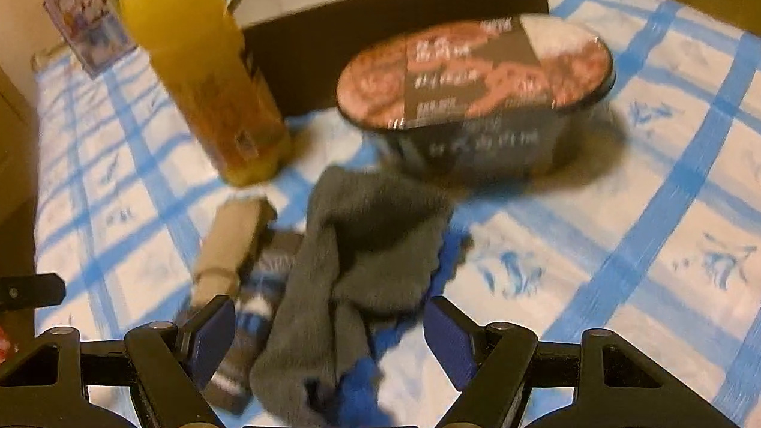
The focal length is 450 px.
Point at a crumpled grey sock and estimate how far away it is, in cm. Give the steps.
Location: (354, 250)
Edges: (286, 278), (402, 319)
Apparent span = √((402 - 286)² + (319 - 278)²) = 123 px
Actual span ≈ 8.2 cm
Distance from the camera = focal length · actual span / apparent span = 450 · 8.2 / 123 = 30.0 cm
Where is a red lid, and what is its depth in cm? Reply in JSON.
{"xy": [475, 88], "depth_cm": 28.8}
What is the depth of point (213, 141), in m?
0.406
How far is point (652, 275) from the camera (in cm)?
23.8
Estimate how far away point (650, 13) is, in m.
0.403
